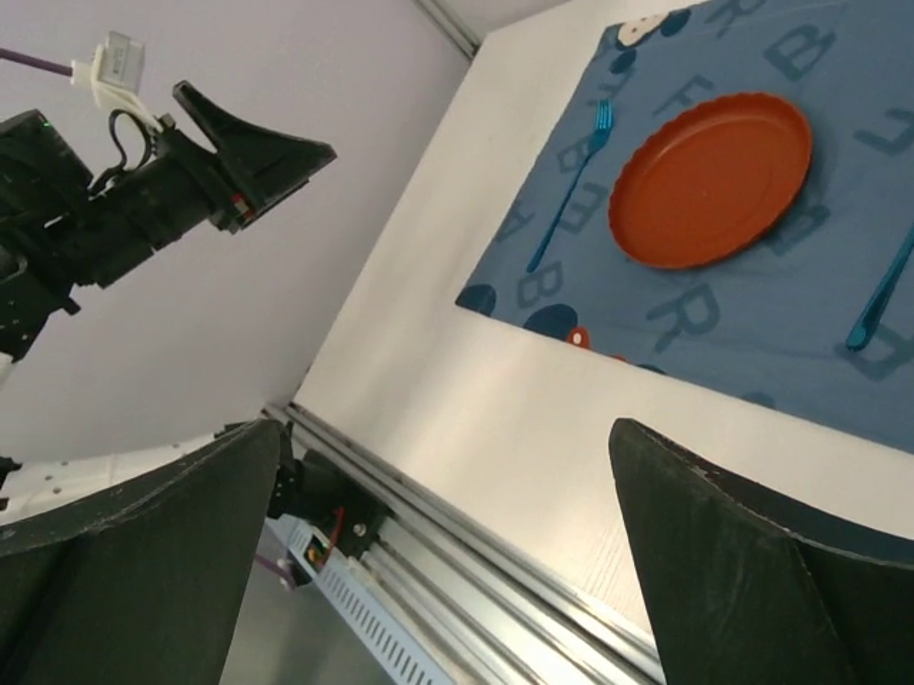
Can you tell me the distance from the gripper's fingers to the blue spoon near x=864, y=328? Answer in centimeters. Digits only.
34.3
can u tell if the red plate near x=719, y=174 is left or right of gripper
right
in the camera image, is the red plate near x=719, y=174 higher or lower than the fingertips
higher
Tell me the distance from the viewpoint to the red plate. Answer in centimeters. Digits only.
48.6
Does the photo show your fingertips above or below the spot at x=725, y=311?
below
